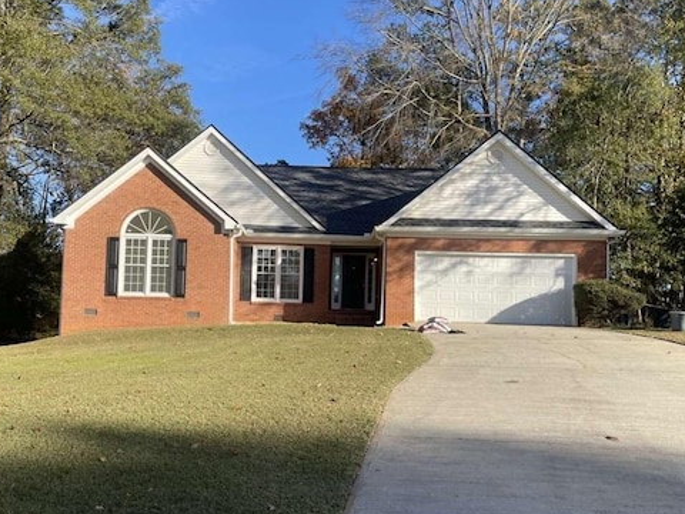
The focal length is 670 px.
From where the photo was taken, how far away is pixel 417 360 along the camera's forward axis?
1207 cm

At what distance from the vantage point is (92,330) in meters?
19.5

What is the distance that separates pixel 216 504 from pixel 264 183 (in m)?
18.1

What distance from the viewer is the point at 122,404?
7924 mm

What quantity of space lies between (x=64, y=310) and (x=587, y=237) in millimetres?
15723

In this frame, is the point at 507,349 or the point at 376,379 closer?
the point at 376,379

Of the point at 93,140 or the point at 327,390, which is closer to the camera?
the point at 327,390

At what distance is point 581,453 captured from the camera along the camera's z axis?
21.1 ft

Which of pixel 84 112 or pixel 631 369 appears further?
pixel 84 112

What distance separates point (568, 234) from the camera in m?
20.0

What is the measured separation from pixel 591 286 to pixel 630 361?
7132 mm

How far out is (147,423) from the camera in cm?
695

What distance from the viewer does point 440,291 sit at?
20124 millimetres

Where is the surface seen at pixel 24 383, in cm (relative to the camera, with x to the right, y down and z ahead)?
(-473, 188, 970)

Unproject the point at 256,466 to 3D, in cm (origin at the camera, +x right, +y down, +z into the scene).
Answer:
(-73, 177, 553)

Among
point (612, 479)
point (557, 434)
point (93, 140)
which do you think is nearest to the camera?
point (612, 479)

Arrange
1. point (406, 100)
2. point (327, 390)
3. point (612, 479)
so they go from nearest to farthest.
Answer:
point (612, 479)
point (327, 390)
point (406, 100)

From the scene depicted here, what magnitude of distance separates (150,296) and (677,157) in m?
20.4

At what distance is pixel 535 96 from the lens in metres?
33.7

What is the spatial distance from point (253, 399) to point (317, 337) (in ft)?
23.3

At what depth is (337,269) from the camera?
2198 centimetres

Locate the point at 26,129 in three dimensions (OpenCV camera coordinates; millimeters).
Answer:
(-13077, -5269, 27449)

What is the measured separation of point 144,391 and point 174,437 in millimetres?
2640
